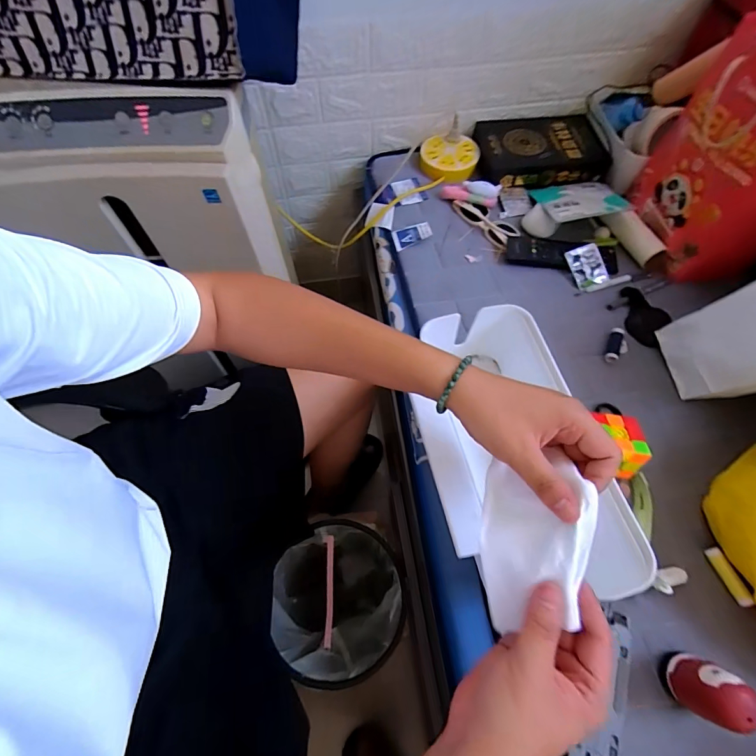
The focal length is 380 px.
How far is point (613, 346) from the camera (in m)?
0.574
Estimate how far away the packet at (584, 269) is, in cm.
64.9
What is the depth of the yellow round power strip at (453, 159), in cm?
77.9
